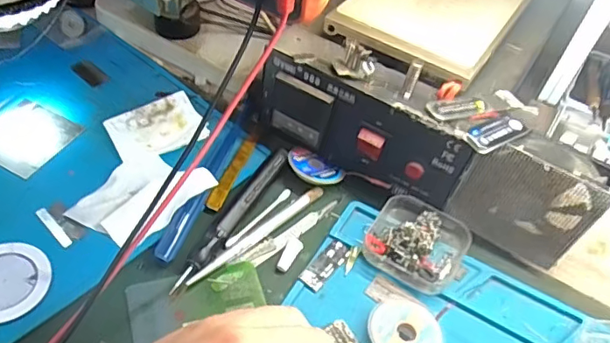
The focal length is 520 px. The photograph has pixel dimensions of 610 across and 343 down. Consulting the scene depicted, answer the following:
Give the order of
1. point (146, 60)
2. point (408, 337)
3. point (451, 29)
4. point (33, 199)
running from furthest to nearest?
point (146, 60), point (451, 29), point (33, 199), point (408, 337)

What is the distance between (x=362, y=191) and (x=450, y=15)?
0.149 m

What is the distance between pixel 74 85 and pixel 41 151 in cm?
8.1

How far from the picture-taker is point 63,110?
16.59 inches

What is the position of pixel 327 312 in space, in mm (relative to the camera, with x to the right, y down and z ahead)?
(14, 91, 336)

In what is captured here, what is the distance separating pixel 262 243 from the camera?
36.6 centimetres

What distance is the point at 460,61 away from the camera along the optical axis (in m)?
0.371

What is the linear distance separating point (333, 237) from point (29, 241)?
21.0 cm

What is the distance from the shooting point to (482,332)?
34.5 cm

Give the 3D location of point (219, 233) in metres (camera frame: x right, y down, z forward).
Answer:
(-0.059, 0.042, 0.353)

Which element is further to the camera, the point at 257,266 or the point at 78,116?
the point at 78,116

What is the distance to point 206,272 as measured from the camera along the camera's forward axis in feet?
1.114

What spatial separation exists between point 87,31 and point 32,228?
0.229 m

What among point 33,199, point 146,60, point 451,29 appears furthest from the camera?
point 146,60

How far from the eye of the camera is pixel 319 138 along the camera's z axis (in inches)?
15.69

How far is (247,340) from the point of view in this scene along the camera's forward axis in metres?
0.238

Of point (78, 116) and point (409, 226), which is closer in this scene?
point (409, 226)

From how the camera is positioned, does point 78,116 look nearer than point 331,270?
No

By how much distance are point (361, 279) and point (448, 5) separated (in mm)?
224

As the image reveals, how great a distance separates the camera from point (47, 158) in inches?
15.26

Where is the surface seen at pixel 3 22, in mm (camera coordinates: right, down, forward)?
(-183, -91, 302)

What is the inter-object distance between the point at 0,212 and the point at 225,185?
0.160m

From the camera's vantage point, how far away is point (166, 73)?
47.5cm
